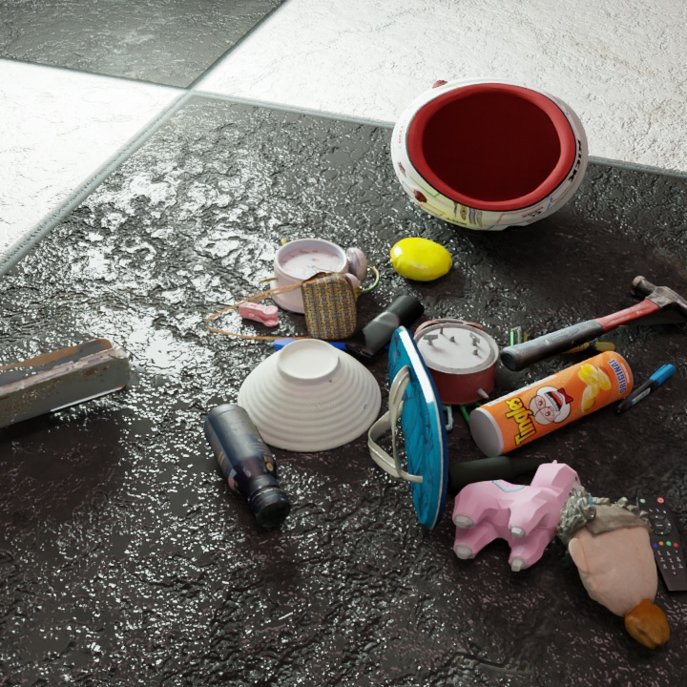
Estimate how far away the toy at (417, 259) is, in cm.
130.5
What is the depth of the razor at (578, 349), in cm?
118.9
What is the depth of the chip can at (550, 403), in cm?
107.4
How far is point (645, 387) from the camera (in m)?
1.131
